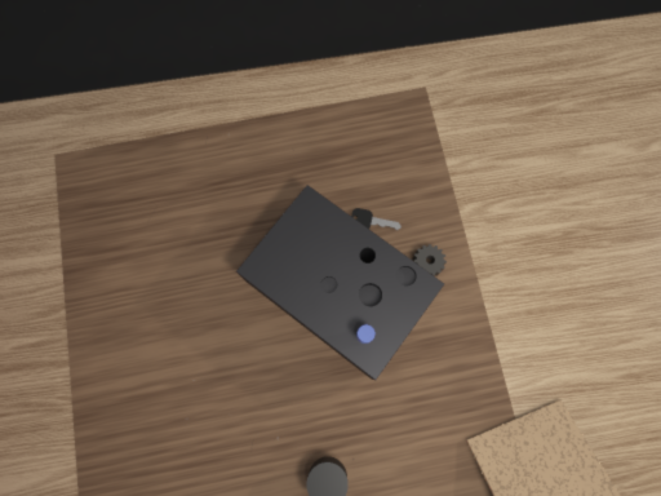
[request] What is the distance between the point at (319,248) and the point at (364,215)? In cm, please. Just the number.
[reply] 8
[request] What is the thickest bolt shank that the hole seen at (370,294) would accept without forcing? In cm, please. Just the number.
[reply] 2
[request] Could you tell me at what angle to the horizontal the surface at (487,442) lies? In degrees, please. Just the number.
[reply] 19
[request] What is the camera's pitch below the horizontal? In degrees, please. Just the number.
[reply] 76
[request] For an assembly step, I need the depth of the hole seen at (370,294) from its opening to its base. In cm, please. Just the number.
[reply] 1
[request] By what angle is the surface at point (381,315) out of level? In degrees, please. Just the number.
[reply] 0
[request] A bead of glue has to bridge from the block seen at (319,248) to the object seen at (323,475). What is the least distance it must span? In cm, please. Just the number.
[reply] 7
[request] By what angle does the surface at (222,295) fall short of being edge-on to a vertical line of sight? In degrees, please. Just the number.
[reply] 90
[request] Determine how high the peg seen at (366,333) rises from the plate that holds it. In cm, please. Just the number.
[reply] 2
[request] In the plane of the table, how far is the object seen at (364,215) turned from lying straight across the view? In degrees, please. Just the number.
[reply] 12
